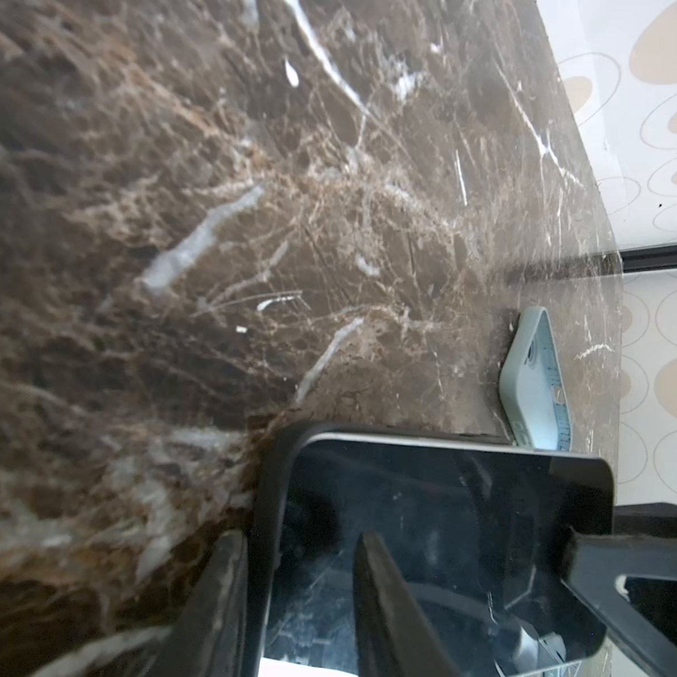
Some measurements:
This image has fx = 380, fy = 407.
1. Tell me if the phone is further right than the fingers.
Yes
2. How much does the wrist need to advance for the fingertips to be even with the phone (cm)?
3.1 centimeters
